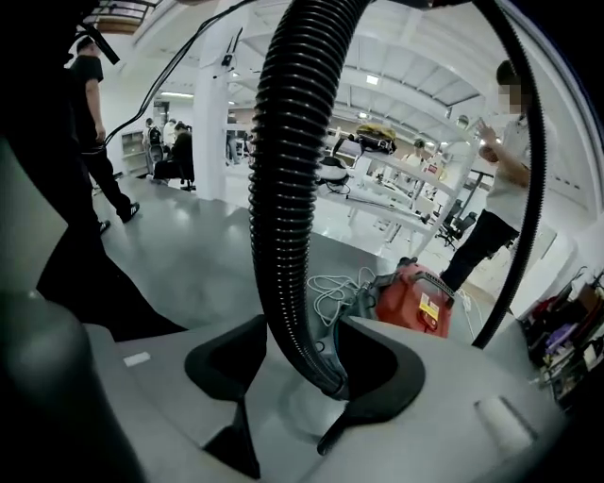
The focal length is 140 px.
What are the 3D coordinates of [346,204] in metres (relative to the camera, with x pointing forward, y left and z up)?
(1.020, -0.331, 0.310)

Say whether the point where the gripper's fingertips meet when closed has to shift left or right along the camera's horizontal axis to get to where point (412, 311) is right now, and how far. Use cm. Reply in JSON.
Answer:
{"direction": "right", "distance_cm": 25.9}

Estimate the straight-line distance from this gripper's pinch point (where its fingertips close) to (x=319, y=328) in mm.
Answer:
604

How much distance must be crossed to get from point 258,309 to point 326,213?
61.83 inches

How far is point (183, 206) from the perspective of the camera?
1179 mm

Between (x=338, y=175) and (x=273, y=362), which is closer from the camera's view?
(x=273, y=362)

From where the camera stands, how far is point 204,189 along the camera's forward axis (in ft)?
4.026

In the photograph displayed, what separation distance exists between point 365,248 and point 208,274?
4.440 feet

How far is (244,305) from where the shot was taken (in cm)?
62.6

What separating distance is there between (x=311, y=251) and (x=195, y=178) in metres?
1.382

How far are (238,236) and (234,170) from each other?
31.82 inches

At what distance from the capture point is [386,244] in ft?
5.180

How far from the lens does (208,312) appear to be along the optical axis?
0.548 metres

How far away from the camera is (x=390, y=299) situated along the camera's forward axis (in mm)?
314

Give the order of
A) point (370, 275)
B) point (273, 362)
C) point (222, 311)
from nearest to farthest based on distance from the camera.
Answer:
point (273, 362), point (222, 311), point (370, 275)

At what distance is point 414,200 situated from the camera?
128.6 cm

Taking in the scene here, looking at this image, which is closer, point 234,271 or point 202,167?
point 234,271

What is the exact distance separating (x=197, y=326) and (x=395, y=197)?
6.583 feet

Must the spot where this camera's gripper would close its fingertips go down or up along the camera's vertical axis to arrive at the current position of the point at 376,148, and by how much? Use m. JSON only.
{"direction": "up", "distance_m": 0.658}

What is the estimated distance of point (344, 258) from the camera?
1.030 metres

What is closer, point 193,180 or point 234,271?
point 234,271

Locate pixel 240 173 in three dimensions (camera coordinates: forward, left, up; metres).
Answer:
(1.233, 0.603, 0.703)

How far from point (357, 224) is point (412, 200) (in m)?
0.756

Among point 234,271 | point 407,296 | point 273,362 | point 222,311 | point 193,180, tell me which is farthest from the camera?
point 193,180

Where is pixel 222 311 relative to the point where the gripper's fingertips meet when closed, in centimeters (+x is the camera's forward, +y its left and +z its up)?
(46.5, 36.1, -25.0)

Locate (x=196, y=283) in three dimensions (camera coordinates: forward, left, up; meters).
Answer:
(0.639, 0.555, -0.199)

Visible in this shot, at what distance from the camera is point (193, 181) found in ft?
5.758
